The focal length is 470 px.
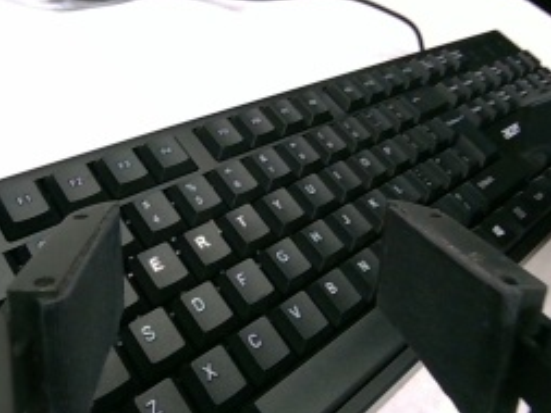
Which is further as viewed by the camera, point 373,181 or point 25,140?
point 373,181

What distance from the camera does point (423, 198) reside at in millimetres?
225

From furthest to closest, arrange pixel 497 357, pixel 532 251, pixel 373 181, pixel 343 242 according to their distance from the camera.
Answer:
pixel 532 251 → pixel 373 181 → pixel 343 242 → pixel 497 357

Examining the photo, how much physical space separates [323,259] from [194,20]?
0.182m

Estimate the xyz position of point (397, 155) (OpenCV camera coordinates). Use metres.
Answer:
(0.057, -0.024, 0.234)

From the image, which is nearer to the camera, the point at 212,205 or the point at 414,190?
the point at 212,205

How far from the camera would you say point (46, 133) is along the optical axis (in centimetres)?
19.1

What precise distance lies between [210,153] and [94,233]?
0.362ft

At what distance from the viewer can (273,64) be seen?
0.284 m

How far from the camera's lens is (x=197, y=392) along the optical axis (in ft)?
0.441

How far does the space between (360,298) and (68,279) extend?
0.405ft

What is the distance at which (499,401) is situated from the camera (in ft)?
0.247

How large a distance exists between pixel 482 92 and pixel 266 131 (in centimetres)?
17.2

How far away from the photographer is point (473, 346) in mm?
78

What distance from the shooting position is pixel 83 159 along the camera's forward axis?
164 mm

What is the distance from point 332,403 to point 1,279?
0.107 meters

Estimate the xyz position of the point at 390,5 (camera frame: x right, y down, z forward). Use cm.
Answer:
(9.0, -16.1, 38.8)

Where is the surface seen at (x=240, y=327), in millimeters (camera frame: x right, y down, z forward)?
(-12, 40, 155)

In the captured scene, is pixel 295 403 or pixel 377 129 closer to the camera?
pixel 295 403

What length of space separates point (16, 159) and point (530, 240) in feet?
0.774

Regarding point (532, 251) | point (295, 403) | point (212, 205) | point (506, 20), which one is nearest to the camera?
point (295, 403)

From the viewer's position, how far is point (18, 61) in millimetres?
209

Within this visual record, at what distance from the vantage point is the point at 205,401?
0.438 ft
